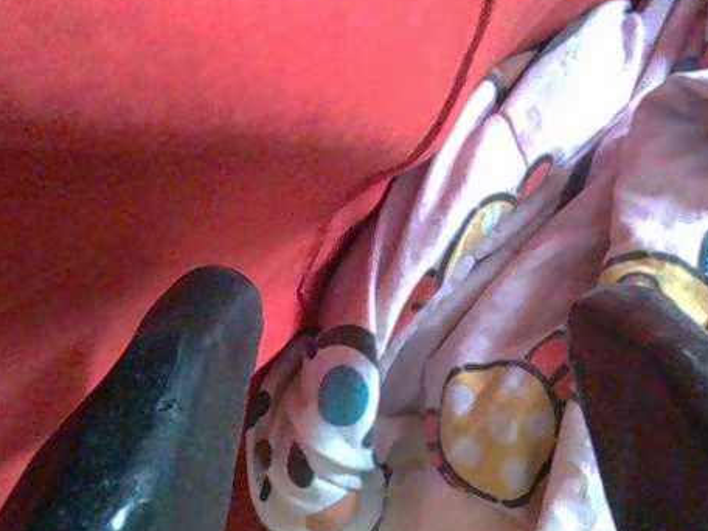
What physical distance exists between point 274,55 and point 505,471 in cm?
21.7

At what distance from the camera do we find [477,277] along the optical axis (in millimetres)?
304

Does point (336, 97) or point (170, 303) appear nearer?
point (170, 303)

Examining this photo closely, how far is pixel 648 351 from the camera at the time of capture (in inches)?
3.02

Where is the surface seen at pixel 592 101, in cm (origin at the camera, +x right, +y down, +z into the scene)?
(12.3, -8.5, 32.2)

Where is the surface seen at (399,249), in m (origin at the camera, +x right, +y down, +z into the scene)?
(0.020, -0.007, 0.288)

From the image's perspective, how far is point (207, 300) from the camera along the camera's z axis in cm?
8.5

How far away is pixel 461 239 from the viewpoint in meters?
0.294

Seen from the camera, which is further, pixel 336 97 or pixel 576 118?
pixel 576 118

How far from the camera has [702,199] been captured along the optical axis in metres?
0.268

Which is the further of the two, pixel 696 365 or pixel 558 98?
pixel 558 98

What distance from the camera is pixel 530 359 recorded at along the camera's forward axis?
0.917ft

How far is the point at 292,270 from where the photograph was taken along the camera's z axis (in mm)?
235

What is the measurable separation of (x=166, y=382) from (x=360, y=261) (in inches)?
8.91

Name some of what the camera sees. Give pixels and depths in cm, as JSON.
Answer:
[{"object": "red pillow", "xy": [106, 89], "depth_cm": 9.2}]

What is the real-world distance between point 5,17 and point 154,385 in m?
0.048

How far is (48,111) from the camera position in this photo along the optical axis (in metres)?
0.088

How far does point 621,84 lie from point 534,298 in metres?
0.133
